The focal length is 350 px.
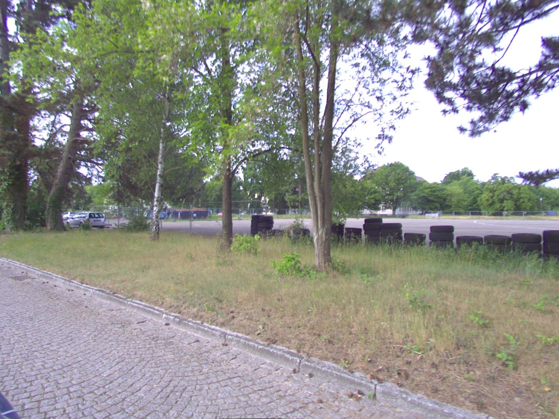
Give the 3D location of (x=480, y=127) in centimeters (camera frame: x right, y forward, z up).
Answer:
(416, 754, 166)

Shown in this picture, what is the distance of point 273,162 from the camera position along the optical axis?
9842mm

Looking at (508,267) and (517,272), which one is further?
(508,267)

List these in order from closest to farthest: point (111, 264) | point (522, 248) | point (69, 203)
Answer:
point (111, 264), point (522, 248), point (69, 203)

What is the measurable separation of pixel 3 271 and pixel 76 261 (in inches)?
90.6

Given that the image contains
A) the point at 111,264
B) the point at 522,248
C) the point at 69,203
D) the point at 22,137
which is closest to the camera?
the point at 111,264

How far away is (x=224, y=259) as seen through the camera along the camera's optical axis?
817cm

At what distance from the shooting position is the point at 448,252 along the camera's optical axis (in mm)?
9078

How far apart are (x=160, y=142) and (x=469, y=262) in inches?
426

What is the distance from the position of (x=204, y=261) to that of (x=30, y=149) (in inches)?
612

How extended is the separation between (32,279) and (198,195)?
1647cm

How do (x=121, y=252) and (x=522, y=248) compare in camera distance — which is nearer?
(x=522, y=248)

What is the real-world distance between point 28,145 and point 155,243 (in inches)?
376

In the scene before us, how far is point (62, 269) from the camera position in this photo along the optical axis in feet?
26.6

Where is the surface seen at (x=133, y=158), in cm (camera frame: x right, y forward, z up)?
(-617, 1434, 211)

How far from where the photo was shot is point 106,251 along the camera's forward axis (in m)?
10.2

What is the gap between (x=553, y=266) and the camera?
7716 mm

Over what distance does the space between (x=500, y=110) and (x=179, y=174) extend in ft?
38.2

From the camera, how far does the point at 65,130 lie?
24.6 meters

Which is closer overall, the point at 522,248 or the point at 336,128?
the point at 336,128

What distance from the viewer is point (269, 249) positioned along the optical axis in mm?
10781

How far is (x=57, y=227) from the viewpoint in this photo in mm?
19202

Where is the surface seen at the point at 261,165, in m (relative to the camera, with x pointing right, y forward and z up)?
(-0.51, 9.67, 1.18)
